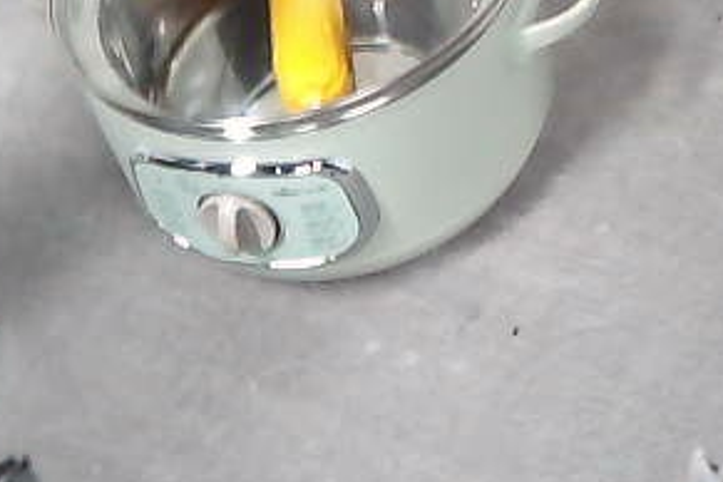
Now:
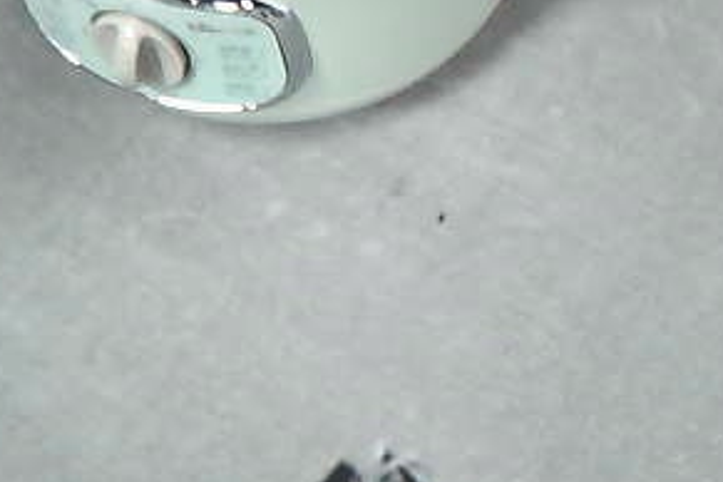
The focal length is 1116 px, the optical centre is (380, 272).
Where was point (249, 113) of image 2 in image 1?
[334, 264]
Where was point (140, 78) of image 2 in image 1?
[241, 246]
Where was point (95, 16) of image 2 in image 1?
[200, 201]
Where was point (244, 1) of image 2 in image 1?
[315, 163]
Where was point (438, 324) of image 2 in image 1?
[526, 421]
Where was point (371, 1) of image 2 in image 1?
[417, 150]
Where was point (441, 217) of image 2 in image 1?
[514, 331]
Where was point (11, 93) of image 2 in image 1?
[144, 291]
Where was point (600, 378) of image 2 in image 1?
[680, 446]
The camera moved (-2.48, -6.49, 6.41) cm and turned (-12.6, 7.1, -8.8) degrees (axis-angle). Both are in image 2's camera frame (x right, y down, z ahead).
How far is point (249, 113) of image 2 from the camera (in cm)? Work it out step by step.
Match in image 1: (334, 264)
Lens distortion: small
With the camera's turn undone = (334, 264) rotated by (12.6, -7.1, 8.8) degrees = (212, -5)
Shift in y = -5 - 113 = -118 px
Pixels from centre = -5 - 272 = -277 px
Depth = (focal length * move down - pixels from centre * move ahead) / shift = (1116 * (-6.49) - (-277) * 6.41) / (-118) = (-7242.84 - (-1775.57)) / (-118) = -5467.27 / (-118) = 46.3 cm
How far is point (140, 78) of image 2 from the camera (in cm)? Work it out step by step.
Match in image 1: (241, 246)
Lens distortion: small
With the camera's turn undone = (241, 246) rotated by (12.6, -7.1, 8.8) degrees = (116, -41)
Shift in y = -41 - 78 = -119 px
Pixels from centre = -41 - 272 = -313 px
Depth = (focal length * move down - pixels from centre * move ahead) / shift = (1116 * (-6.49) - (-313) * 6.41) / (-119) = (-7242.84 - (-2006.33)) / (-119) = -5236.51 / (-119) = 44.0 cm
